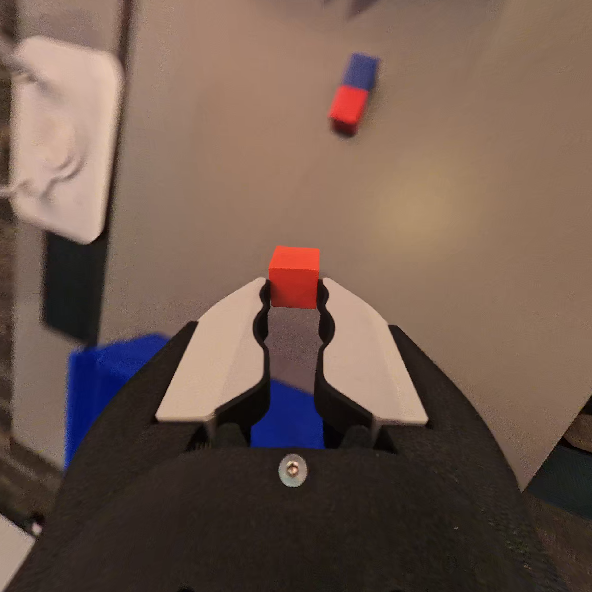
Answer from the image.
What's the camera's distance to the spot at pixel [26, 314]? Roughly 41.4 centimetres.
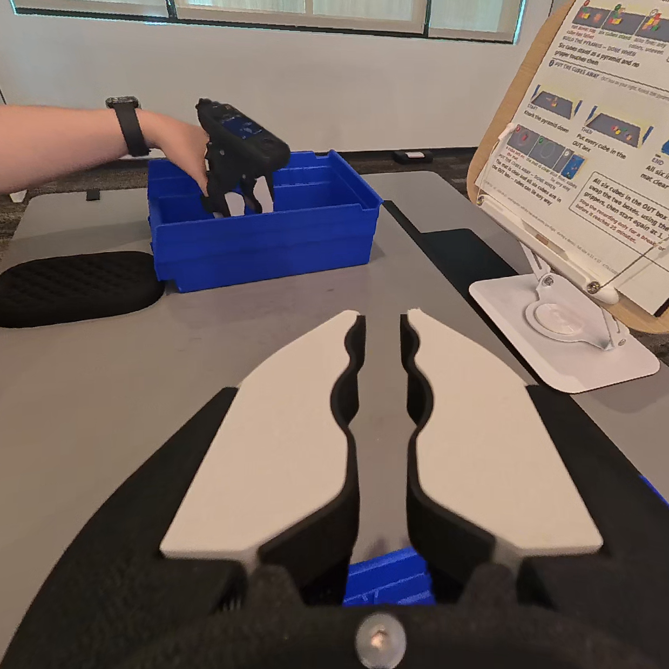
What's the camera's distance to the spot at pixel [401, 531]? Roughly 34.5 centimetres.
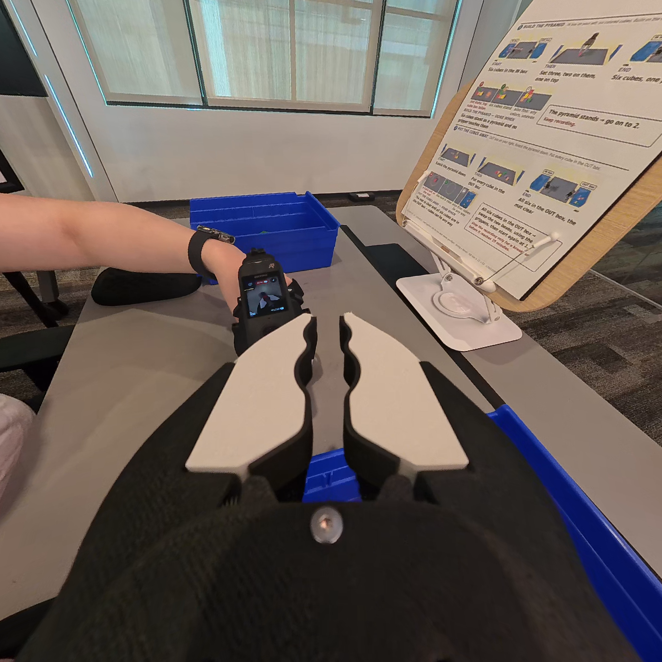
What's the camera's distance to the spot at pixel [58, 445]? Roughly 32.2 centimetres.
